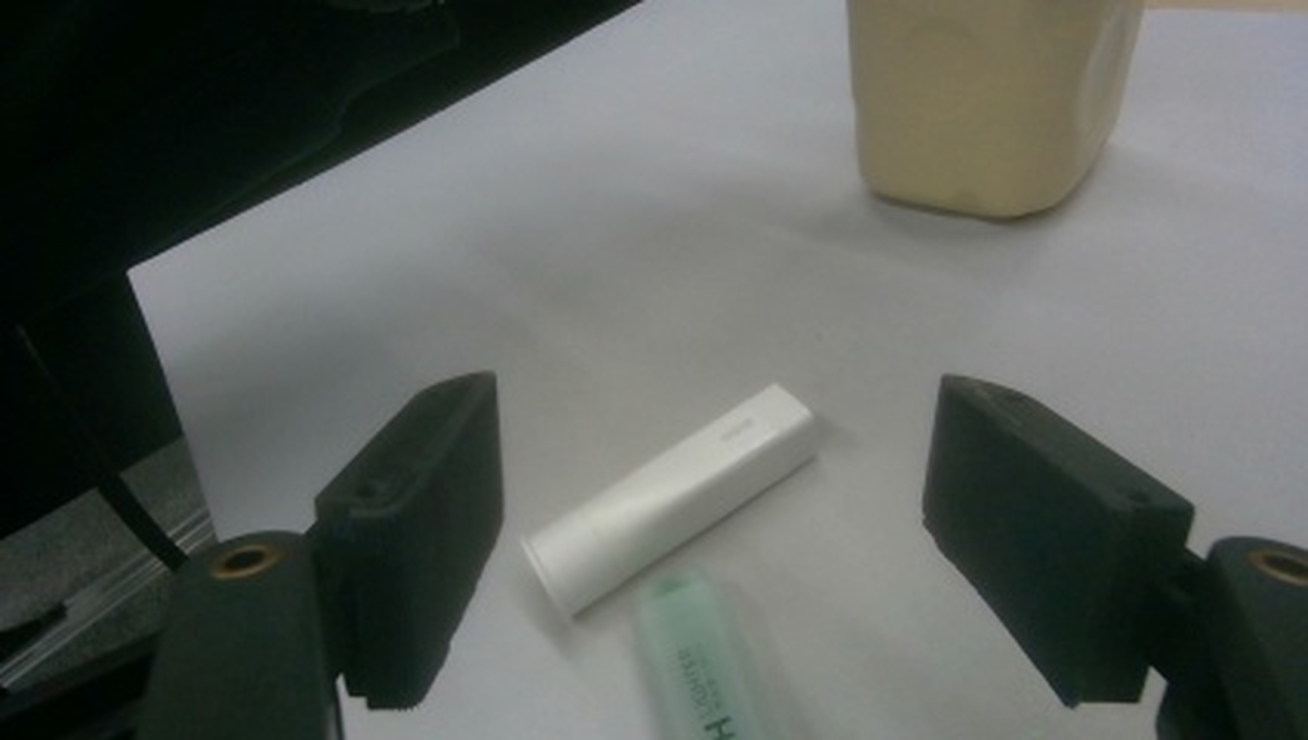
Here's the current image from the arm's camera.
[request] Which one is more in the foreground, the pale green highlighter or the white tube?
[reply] the pale green highlighter
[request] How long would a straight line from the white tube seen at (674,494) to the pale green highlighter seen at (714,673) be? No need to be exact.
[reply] 5 cm
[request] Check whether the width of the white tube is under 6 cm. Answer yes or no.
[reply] yes
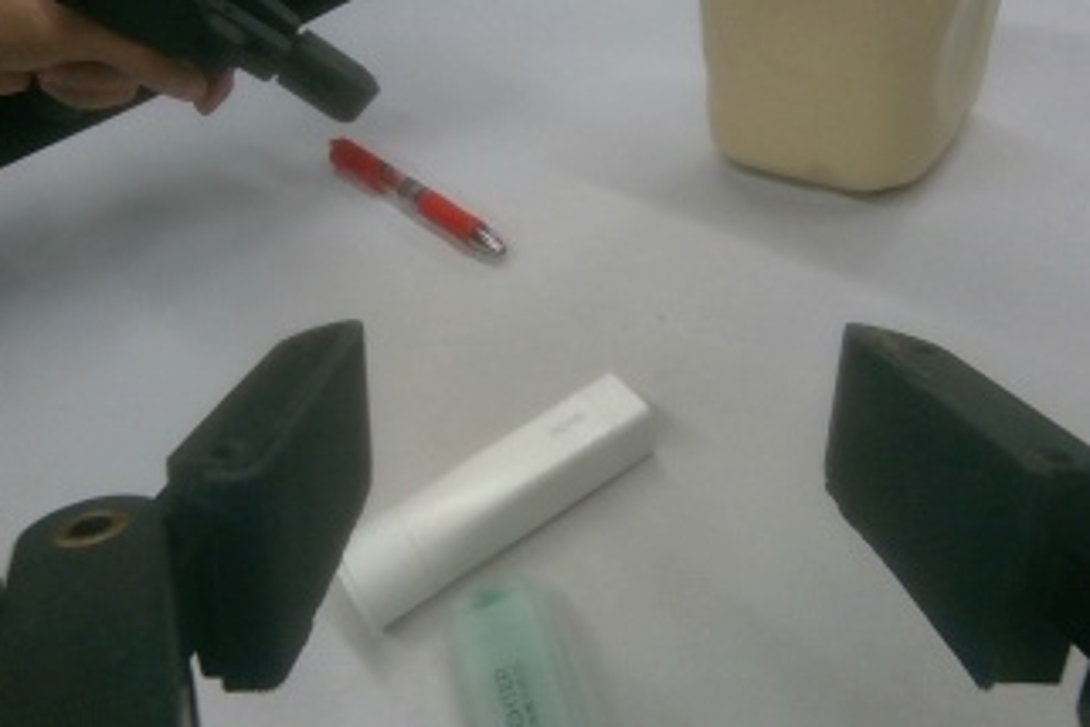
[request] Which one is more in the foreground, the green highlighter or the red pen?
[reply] the green highlighter
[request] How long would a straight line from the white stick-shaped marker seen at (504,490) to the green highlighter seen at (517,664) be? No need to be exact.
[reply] 4 cm
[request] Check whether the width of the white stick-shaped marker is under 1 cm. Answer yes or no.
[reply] no
